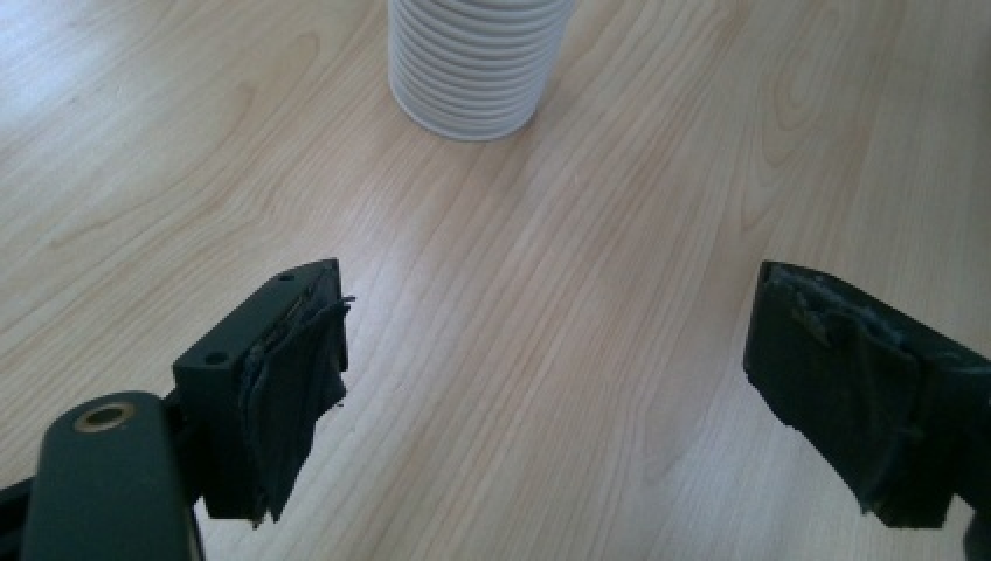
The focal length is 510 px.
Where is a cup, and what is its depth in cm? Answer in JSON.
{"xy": [473, 47], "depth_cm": 18.4}
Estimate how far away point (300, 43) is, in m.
0.236
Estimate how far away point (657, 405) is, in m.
0.194
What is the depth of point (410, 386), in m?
0.181
